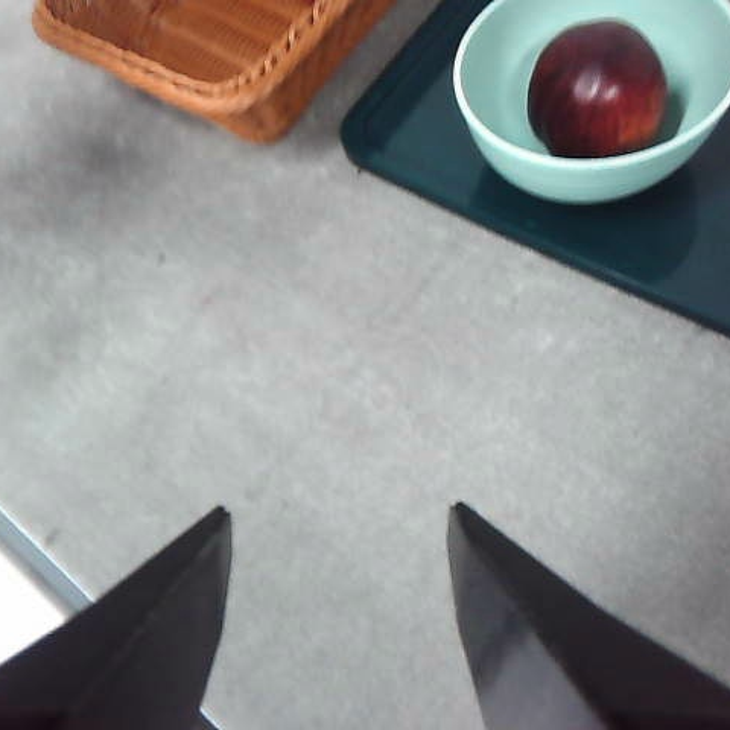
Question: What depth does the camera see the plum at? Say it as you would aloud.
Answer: Two hundred ninety-eight millimetres.

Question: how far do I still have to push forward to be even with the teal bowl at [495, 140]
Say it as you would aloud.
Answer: Two hundred eleven millimetres.

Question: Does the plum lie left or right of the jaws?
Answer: Right.

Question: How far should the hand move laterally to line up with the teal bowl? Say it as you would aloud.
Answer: Right by sixty-nine millimetres.

